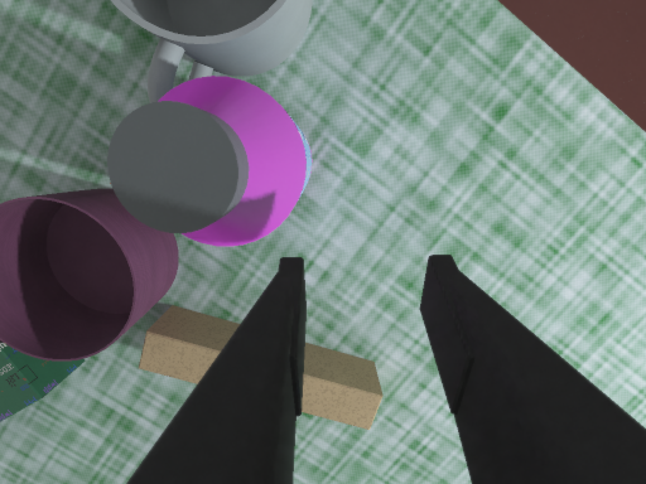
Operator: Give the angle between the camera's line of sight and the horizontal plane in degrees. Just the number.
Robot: 77
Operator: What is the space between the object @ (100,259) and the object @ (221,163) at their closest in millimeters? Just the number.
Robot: 41
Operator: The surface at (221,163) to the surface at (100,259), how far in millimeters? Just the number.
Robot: 186
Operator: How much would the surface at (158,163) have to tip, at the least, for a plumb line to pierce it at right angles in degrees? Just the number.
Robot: 0
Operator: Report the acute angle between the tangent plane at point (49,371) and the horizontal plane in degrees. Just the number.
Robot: 90
